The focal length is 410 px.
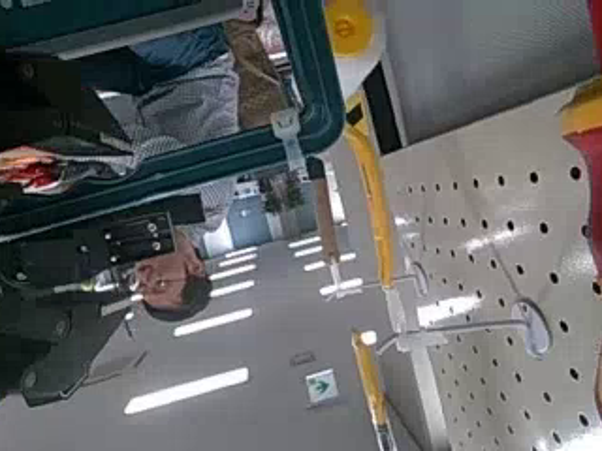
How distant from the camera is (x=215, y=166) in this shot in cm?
12.6

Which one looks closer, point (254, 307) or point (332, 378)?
point (332, 378)

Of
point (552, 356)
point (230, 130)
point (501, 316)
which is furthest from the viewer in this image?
point (230, 130)

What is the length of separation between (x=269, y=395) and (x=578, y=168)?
3.088m

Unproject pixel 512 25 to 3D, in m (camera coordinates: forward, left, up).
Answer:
(0.250, -0.130, 0.124)

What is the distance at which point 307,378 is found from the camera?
3050 mm

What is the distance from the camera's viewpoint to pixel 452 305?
0.366 m

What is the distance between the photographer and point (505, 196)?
0.825 feet

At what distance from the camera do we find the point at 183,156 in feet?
0.419

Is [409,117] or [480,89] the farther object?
[409,117]

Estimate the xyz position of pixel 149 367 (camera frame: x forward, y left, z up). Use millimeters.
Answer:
(3383, 1264, -1189)

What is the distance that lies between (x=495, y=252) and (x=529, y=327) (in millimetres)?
52

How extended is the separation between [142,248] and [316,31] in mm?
188

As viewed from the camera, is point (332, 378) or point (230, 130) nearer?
point (230, 130)

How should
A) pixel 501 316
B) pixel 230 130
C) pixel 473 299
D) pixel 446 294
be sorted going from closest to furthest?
pixel 501 316 → pixel 473 299 → pixel 446 294 → pixel 230 130

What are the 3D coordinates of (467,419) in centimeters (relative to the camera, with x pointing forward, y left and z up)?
(40.3, -16.6, -19.5)

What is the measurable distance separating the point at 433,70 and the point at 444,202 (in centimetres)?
11.7

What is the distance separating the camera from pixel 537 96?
0.801 feet

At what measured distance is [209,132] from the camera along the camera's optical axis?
3.884 ft

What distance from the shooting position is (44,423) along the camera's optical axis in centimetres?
309.5

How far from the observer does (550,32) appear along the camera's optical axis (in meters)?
0.221

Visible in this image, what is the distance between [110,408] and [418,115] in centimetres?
348.9

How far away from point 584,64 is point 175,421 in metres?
3.274
